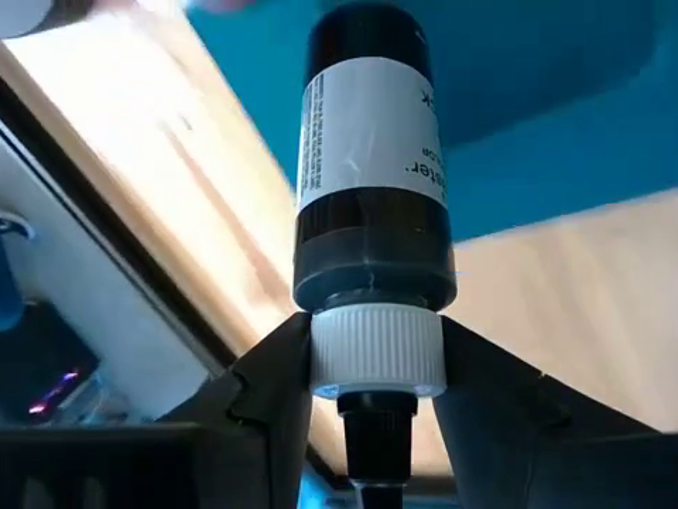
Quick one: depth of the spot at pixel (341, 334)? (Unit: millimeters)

82 millimeters

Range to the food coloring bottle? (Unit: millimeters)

91 millimeters

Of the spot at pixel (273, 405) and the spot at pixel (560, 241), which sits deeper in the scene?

the spot at pixel (560, 241)

